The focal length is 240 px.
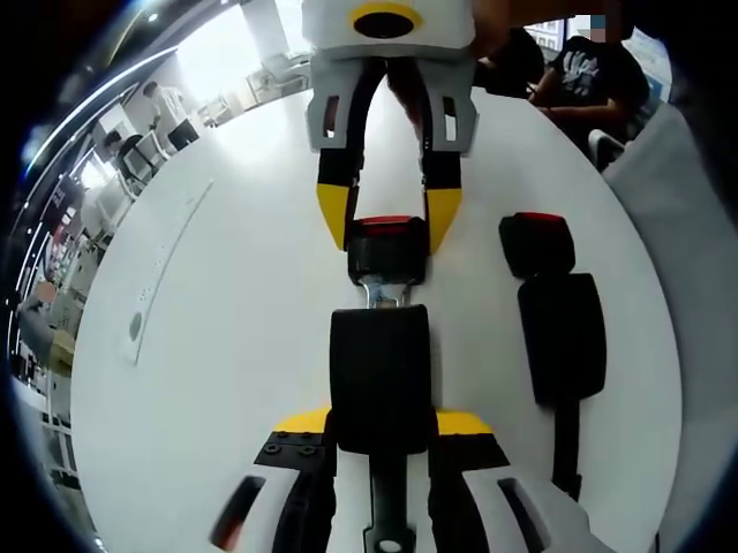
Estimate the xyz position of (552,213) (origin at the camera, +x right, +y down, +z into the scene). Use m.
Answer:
(0.156, -0.073, 0.171)

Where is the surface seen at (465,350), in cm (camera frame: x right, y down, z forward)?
(5.0, 3.3, 13.4)

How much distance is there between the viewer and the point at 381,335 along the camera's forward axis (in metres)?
0.111

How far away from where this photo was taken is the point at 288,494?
0.146ft

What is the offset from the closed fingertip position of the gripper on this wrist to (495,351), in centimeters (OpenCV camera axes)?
(6.5, -2.4, 1.5)

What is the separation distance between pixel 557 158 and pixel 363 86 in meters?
0.260

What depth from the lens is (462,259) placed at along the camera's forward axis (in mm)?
161

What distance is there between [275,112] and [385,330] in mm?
571

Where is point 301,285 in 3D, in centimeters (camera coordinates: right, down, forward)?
(-5.6, -0.6, 16.9)

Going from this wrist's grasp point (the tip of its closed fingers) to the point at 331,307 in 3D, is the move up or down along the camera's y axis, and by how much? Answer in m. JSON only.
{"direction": "up", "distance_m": 0.050}

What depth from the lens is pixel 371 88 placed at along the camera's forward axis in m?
0.110

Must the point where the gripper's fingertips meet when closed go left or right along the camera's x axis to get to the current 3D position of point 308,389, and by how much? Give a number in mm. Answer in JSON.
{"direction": "left", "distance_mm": 47}

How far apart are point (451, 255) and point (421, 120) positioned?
0.309 ft

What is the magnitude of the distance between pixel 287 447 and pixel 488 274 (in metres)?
0.151

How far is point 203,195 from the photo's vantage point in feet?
0.877

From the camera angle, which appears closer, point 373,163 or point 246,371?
point 246,371

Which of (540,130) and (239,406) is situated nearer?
(239,406)

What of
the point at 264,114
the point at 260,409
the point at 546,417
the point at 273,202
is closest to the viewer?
the point at 546,417

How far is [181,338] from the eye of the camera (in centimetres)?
16.4

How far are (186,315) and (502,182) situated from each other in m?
0.323

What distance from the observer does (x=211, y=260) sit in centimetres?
19.8

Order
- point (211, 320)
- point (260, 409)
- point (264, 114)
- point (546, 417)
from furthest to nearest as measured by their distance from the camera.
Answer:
point (264, 114) → point (211, 320) → point (260, 409) → point (546, 417)

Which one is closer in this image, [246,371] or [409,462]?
[409,462]

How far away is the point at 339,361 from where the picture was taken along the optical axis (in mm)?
109

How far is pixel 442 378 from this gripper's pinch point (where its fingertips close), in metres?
0.036

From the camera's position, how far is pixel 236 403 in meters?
0.135

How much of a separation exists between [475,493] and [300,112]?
542 millimetres
